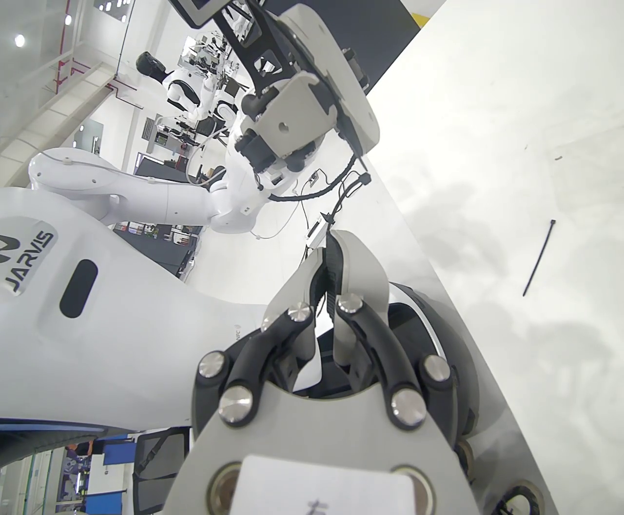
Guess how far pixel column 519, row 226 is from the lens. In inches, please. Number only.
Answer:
11.6
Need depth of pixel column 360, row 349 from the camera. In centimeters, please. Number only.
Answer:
7.9
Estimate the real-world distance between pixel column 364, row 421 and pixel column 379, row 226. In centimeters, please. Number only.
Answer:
133.4
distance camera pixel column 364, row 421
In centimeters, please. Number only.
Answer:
5.5
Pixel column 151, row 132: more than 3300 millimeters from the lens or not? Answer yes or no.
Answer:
yes
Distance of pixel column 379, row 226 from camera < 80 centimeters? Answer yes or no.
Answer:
no
